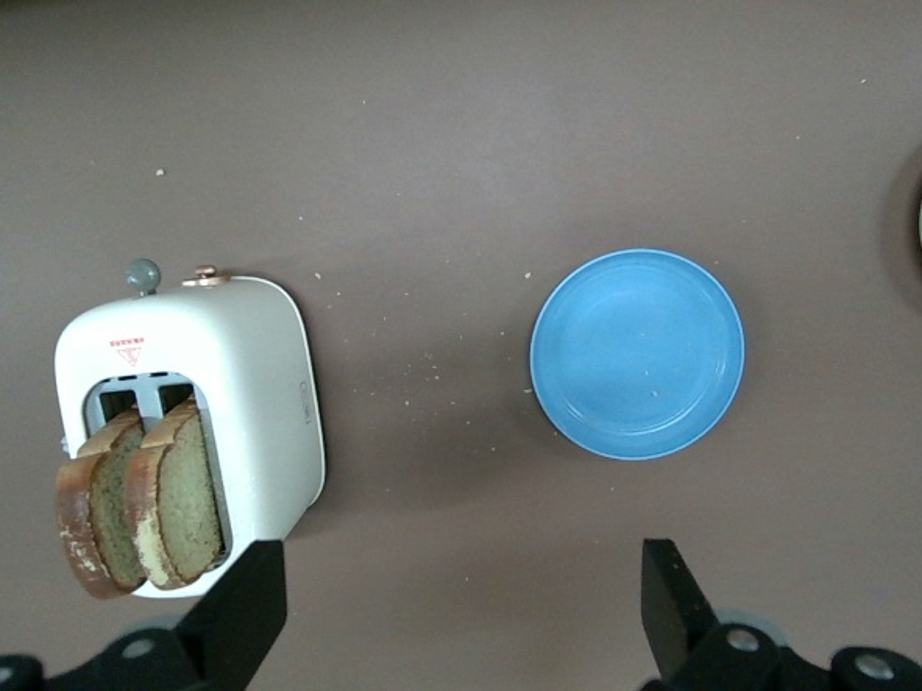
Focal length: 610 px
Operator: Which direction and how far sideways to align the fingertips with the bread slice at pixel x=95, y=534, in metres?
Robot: 0.238 m left
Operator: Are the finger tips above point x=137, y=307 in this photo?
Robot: no
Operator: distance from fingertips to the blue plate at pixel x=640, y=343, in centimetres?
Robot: 43.4 cm
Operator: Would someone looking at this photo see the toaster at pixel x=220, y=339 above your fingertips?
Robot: yes
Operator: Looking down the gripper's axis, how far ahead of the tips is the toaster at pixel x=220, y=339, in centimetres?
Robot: 25.6 cm
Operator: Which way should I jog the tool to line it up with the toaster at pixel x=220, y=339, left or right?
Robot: left
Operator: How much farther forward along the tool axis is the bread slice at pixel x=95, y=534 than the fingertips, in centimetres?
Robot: 19.3 cm
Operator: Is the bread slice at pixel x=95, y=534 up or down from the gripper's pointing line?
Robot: down
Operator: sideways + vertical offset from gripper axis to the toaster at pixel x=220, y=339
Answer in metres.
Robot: 0.187 m left; 0.029 m up
